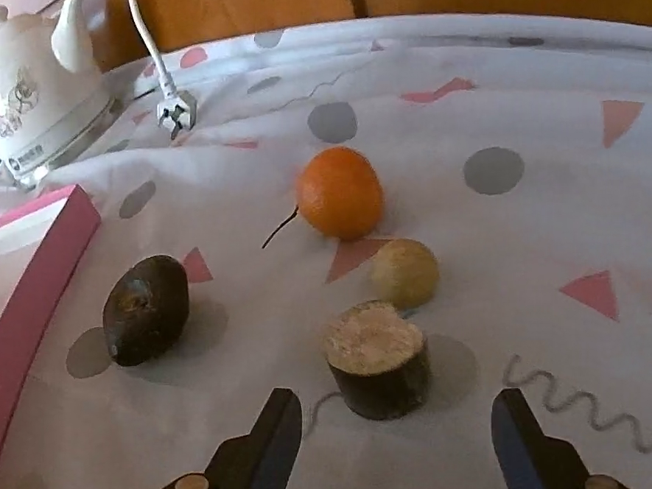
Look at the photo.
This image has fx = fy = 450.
Sweeping your eyes left to right across the picture, which one do you see second, the small yellow fruit at (403, 266) or the white kettle at (34, 96)?
the small yellow fruit

If a background remover erased everything farther away than the nearer of the small yellow fruit at (403, 266) and the white kettle at (34, 96), would the small yellow fruit at (403, 266) be erased?
no

Would the white kettle at (34, 96) need a longer hook than the small yellow fruit at (403, 266) to pull it in to the camera?
yes

One person says the white kettle at (34, 96) is left of the small yellow fruit at (403, 266) in the camera view; another says right. Which word did the mistaken person use: right or left?
right

